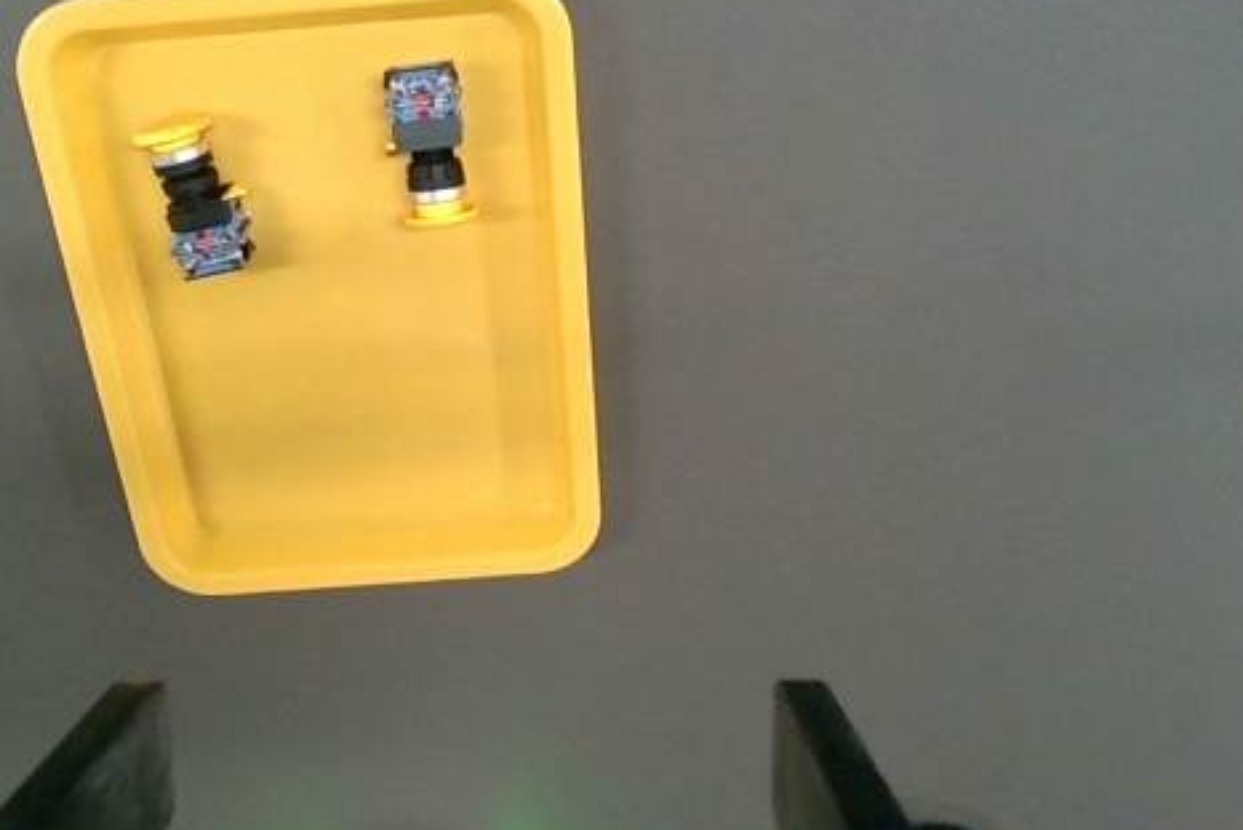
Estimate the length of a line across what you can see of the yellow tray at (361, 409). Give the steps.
Actual span ≈ 27.3 cm
Opposite edges: (76, 300), (584, 263)
Apparent span = sqrt((584 - 76)^2 + (300 - 263)^2) = 509 px
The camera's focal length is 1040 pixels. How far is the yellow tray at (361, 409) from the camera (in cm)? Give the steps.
Depth = focal length * actual span / apparent span = 1040 * 27.3 / 509 = 55.8 cm
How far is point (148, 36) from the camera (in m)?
0.53
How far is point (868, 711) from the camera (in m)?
0.68
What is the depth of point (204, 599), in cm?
66.4
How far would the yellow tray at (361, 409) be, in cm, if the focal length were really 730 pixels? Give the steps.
Depth = focal length * actual span / apparent span = 730 * 27.3 / 509 = 39.2 cm
